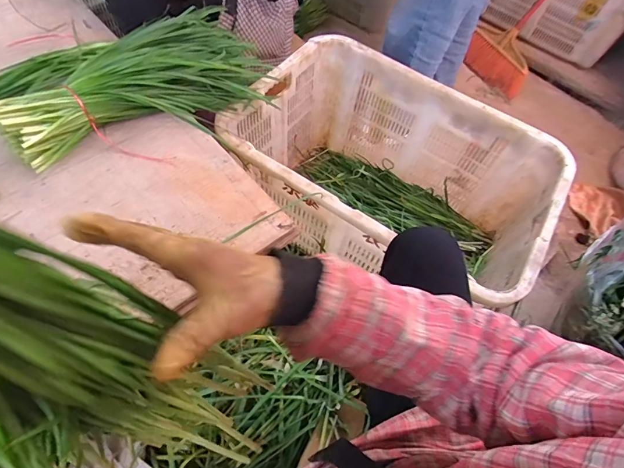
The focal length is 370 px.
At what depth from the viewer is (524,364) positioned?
296 mm

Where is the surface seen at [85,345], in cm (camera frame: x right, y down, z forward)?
(-13.6, 6.7, 22.3)

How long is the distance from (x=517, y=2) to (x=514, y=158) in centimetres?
112.0

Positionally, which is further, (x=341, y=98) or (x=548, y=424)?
(x=341, y=98)

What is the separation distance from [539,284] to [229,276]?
3.324ft

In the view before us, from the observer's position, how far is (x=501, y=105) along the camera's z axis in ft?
4.740

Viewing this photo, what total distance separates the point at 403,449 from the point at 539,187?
0.696 meters

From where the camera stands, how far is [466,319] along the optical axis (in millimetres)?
334

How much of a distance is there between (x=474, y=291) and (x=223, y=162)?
0.470 meters

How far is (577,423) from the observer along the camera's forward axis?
0.812 feet

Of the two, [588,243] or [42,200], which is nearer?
[42,200]

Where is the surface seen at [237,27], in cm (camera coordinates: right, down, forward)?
(-18.2, -50.5, 90.4)

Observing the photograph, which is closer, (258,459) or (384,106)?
(258,459)

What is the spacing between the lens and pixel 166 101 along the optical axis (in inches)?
25.27

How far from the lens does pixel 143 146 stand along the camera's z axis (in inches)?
25.59

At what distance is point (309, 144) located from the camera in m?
1.162

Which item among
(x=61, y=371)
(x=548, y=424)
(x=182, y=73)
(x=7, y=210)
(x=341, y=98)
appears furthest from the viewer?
(x=341, y=98)

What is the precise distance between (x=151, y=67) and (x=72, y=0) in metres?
0.432

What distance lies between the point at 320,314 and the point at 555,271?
1012 millimetres

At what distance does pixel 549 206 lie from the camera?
0.721 m

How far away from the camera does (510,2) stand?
61.60 inches

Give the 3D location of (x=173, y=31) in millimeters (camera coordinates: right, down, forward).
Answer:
(-252, -369, 677)

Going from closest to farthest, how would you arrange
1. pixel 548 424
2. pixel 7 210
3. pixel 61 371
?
pixel 61 371 → pixel 548 424 → pixel 7 210
